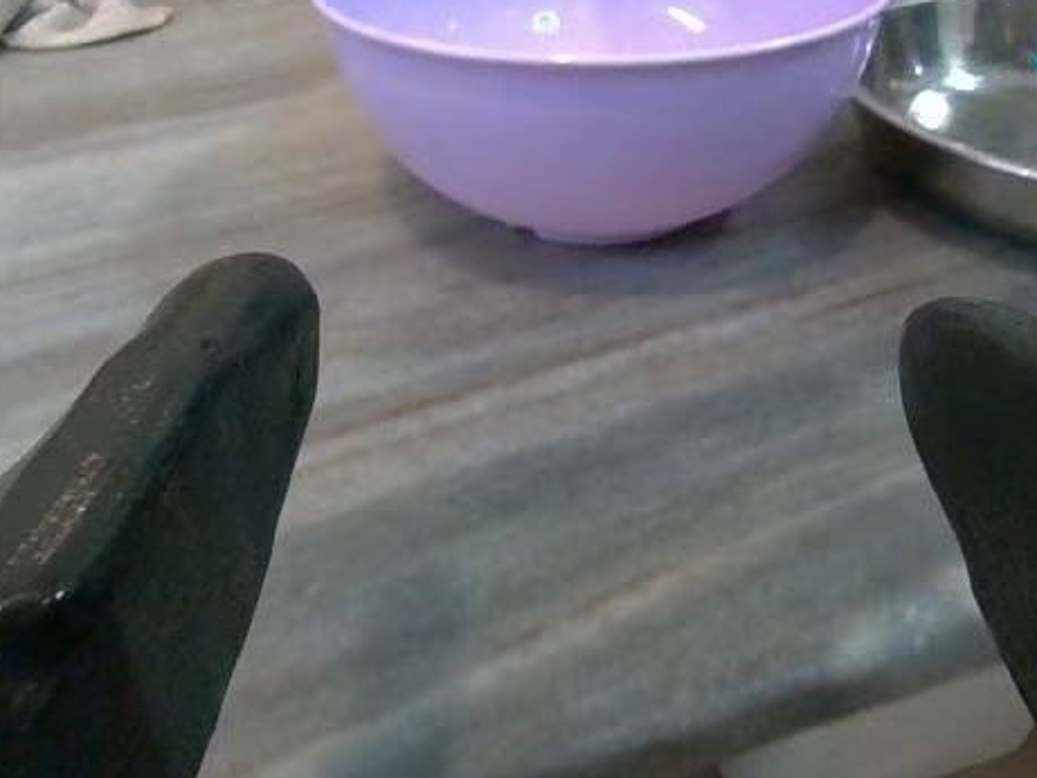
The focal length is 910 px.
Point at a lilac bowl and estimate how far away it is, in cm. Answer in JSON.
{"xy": [594, 73], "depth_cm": 17.2}
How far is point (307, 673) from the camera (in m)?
0.134
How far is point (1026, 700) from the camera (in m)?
0.080
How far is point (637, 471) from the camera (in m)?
0.166
